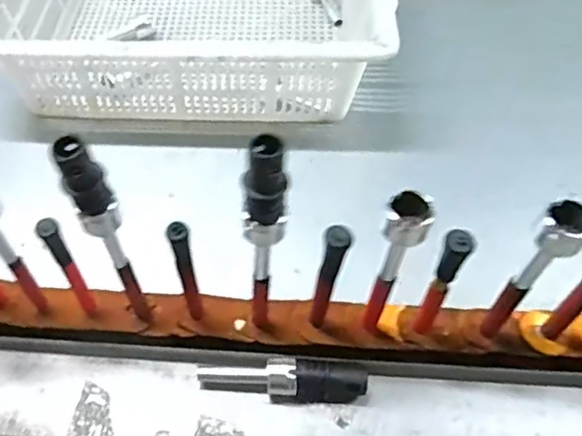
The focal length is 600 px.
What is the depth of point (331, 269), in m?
0.508
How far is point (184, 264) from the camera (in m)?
0.523
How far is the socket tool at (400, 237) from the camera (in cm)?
49.5
